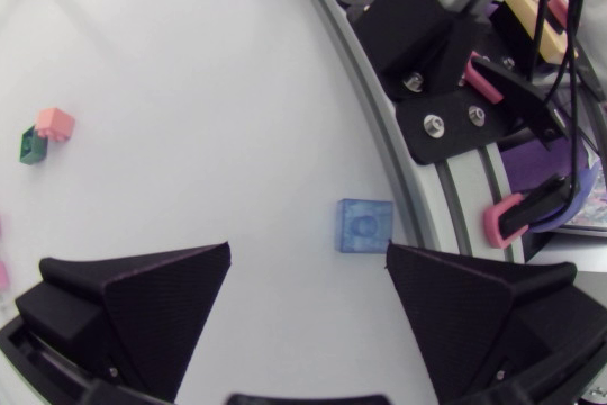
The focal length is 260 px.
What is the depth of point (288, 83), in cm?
17.8
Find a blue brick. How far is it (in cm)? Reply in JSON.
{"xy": [364, 225], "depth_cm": 14.5}
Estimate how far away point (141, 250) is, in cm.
15.0
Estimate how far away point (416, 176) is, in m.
0.14
